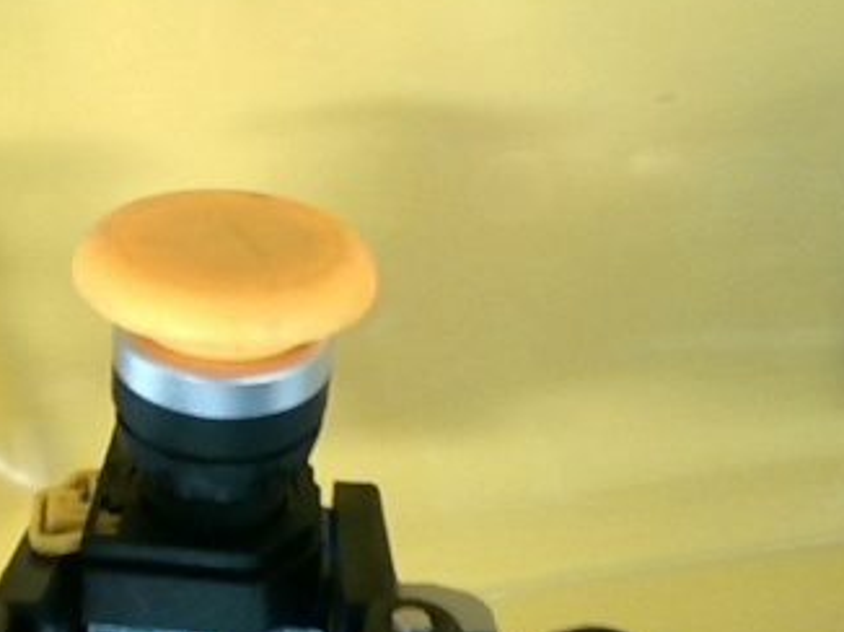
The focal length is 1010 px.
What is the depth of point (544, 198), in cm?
20.5
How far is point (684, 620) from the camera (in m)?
0.238
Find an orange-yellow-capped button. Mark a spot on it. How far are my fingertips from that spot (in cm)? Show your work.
Where the fingertips would meet: pixel (217, 542), depth ≈ 16.4 cm
Orange-yellow-capped button: pixel (216, 275), depth ≈ 12.7 cm
Forward = object depth - fingertip depth = 12.7 - 16.4 = -3.7 cm
Right of the fingertips ≈ 0.2 cm
Down from the fingertips ≈ -4.7 cm
Distance = √(forward² + right² + down²) = √((-3.7)² + 0.2² + (-4.7)²) = 6.0 cm
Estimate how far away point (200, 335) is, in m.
0.122
